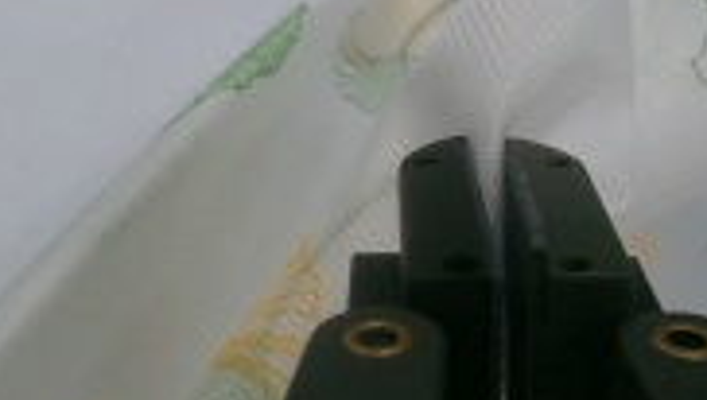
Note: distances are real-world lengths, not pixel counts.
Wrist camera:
### how far between the spot at pixel x=386, y=355 and the spot at pixel x=576, y=297
0.8 inches

### Identify the one closer to the camera: the spot at pixel x=386, y=355 or the spot at pixel x=137, y=29.
A: the spot at pixel x=137, y=29 B: the spot at pixel x=386, y=355
B

### Estimate the extra distance from the camera to the spot at pixel x=670, y=238 compared with the spot at pixel x=576, y=297.
A: 1.4 inches B: 4.4 inches C: 3.0 inches D: 2.0 inches
B

### So how far is the spot at pixel x=452, y=316 from the spot at pixel x=137, y=29?
A: 4.7 inches B: 2.2 inches C: 3.2 inches D: 6.9 inches
D

